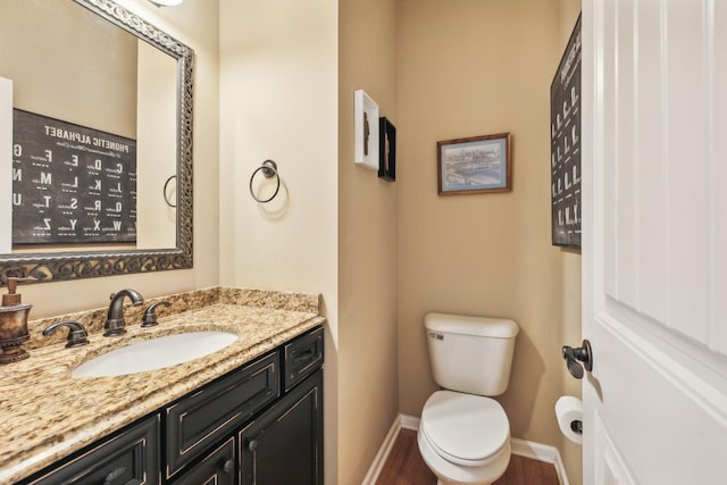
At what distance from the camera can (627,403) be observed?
20.6 inches

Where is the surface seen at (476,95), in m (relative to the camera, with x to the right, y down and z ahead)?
(0.66, -0.86, 1.89)

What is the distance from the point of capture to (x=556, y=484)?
1613 mm

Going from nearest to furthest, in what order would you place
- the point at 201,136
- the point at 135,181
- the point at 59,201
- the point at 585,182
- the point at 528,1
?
the point at 585,182
the point at 59,201
the point at 135,181
the point at 201,136
the point at 528,1

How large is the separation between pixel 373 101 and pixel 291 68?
1.33 ft

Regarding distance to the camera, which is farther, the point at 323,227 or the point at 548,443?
the point at 548,443

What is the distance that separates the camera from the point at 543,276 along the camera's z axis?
1.75 meters

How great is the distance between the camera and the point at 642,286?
0.48 meters

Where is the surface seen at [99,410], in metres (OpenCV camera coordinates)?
(-0.48, 0.30, 0.58)

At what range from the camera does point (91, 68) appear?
3.45 feet

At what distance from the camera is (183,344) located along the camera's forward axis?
3.63ft

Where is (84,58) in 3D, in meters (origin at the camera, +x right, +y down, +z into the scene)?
(-0.90, -0.59, 1.04)

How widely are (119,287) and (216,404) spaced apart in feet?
2.06

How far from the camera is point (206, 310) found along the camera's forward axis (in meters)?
1.35

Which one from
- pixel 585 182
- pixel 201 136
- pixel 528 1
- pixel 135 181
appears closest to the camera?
pixel 585 182

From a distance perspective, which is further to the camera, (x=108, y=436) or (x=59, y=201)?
(x=59, y=201)

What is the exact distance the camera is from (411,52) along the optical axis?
204cm

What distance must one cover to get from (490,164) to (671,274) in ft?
5.14

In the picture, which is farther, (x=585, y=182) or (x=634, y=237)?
(x=585, y=182)

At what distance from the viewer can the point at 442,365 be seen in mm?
1768

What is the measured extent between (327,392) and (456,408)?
2.15 ft

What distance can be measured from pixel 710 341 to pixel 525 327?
1.60 m

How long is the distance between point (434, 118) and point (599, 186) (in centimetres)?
147
